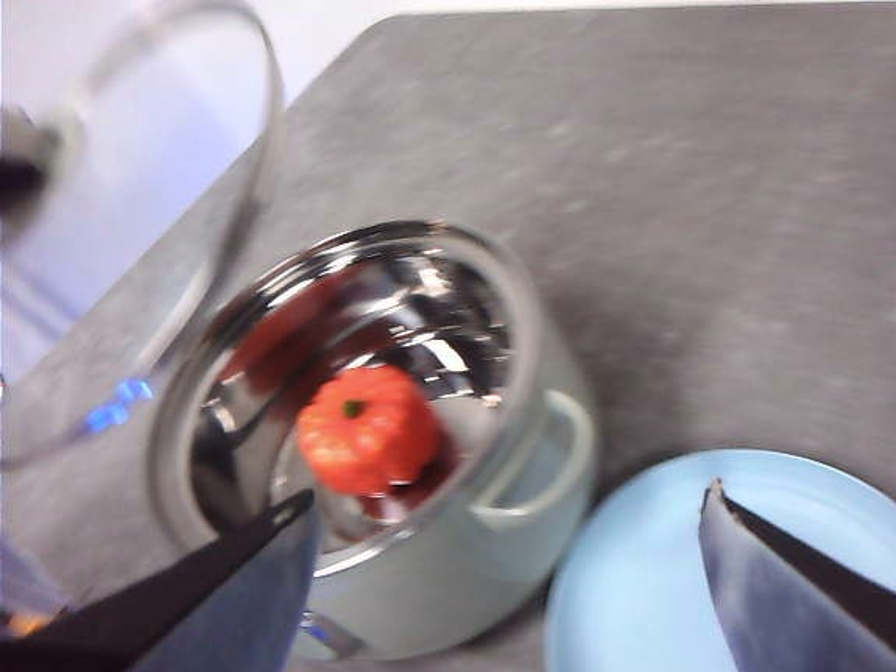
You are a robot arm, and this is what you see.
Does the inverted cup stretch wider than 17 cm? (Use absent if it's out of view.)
absent
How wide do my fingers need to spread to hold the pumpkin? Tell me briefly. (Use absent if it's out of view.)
The real-world width of the pumpkin is close to 7.6 cm.
